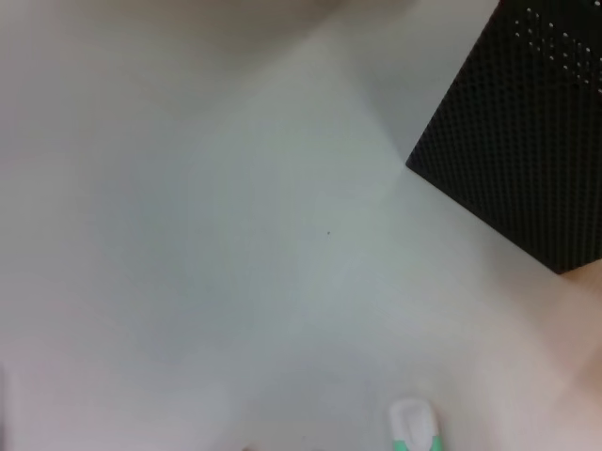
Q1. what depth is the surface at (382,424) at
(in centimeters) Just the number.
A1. 19.5

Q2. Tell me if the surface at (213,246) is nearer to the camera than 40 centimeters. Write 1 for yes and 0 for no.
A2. 1

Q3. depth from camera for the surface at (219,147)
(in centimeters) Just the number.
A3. 21.9

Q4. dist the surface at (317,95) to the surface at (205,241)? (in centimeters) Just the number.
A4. 7.3

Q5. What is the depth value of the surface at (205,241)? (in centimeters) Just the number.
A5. 20.9

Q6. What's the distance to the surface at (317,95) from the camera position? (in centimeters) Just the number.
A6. 22.7

